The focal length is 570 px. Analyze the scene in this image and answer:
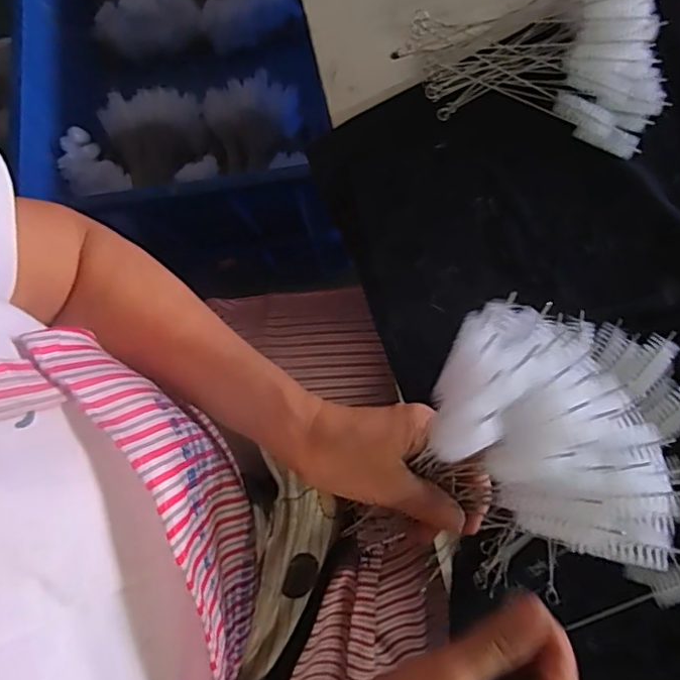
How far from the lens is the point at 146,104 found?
829mm

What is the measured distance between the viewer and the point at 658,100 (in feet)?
1.492

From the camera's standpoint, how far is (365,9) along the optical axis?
50.9cm

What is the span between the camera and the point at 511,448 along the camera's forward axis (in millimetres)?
291

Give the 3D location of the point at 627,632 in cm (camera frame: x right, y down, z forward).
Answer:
(20.6, 20.7, 42.1)

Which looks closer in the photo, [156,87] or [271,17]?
[156,87]

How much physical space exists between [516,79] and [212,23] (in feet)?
2.088

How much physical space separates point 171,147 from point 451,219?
0.587 metres

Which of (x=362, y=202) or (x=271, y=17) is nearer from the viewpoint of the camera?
(x=362, y=202)

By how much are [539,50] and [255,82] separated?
50.2 centimetres

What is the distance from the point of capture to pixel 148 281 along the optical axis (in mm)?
362

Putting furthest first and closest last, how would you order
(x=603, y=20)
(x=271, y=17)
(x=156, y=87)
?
(x=271, y=17)
(x=156, y=87)
(x=603, y=20)

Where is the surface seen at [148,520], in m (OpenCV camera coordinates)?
(-0.075, 0.070, 0.240)

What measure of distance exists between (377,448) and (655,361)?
21.6 cm

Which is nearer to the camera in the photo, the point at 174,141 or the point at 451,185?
the point at 451,185

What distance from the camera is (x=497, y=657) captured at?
0.922ft

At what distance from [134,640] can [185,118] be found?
2.523 ft

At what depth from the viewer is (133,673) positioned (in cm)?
24.0

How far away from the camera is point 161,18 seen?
0.899 meters

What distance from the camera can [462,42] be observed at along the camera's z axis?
47.0 cm

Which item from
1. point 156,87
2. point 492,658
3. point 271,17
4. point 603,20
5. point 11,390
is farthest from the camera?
point 271,17

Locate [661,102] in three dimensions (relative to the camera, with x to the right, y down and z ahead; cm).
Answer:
(27.4, -20.2, 45.5)

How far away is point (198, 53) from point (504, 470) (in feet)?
3.006
